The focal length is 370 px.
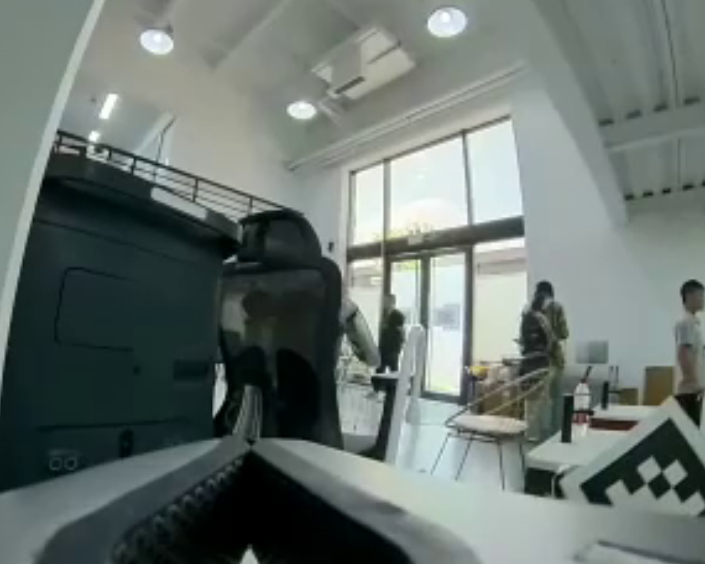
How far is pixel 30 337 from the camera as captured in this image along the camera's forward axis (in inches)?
15.98

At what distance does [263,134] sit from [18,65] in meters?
7.351

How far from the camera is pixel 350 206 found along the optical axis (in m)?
7.032

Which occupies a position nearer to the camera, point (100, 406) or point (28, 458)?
point (28, 458)

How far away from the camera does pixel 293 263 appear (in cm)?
100.6

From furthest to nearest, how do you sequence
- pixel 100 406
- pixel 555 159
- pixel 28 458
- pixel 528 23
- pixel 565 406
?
pixel 555 159, pixel 528 23, pixel 565 406, pixel 100 406, pixel 28 458

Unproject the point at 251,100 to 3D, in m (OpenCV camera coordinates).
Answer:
(-1.807, -3.486, 6.435)

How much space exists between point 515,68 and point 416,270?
3287mm

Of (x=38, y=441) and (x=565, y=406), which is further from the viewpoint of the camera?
(x=565, y=406)

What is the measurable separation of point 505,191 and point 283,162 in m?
4.175

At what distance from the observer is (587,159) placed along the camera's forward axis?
291.7cm

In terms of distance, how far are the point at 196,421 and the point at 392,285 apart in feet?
18.759

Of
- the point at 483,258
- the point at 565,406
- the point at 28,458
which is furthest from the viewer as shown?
the point at 483,258

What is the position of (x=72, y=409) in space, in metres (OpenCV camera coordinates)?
(-0.415, 0.208, 0.454)

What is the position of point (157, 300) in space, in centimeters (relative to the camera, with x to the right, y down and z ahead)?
(-34.6, 3.7, 60.5)

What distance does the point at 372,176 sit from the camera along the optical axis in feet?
22.324

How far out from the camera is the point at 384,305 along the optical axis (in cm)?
626.3

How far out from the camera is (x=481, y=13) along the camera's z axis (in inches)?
181.69

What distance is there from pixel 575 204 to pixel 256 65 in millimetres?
5321

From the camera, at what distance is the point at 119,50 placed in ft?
14.705

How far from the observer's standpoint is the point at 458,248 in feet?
18.632

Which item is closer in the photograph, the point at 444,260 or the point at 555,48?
the point at 555,48

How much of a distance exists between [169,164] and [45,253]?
234.17 inches
